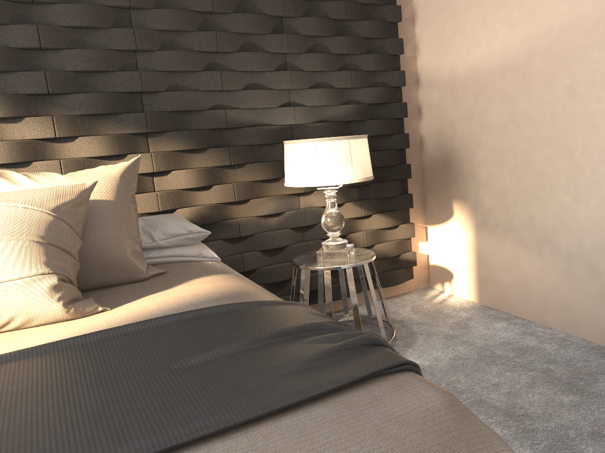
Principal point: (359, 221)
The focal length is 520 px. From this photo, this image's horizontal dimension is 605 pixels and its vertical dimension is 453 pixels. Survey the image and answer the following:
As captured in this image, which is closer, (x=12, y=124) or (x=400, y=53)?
(x=12, y=124)

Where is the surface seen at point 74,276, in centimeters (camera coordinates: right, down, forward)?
(-89, 17, 162)

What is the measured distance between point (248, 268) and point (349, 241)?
2.21 ft

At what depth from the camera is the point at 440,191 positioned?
3.46 m

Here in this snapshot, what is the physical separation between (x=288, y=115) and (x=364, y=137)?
59 centimetres

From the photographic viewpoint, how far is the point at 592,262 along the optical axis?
8.28 feet

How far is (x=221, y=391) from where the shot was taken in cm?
102

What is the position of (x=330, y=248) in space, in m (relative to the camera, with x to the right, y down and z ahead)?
(-0.15, 0.14, 2.70)

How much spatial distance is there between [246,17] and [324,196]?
42.3 inches

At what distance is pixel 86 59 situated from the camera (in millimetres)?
2409

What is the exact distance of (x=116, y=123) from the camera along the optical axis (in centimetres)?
253

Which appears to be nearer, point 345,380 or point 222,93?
point 345,380

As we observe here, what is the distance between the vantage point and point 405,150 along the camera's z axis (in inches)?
136

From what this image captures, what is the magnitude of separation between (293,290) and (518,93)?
1.58 meters

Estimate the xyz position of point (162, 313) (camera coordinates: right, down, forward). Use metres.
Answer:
(-0.59, 0.28, 1.55)

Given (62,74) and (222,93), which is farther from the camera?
(222,93)

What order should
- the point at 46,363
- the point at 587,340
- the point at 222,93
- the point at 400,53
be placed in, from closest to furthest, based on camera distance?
the point at 46,363 → the point at 587,340 → the point at 222,93 → the point at 400,53

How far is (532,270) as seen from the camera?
2863 mm

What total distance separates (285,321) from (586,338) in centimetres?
183

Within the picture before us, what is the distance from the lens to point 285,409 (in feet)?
3.28

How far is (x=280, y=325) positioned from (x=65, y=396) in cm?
52

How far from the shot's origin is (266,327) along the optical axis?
4.46 feet

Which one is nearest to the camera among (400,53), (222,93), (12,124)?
(12,124)
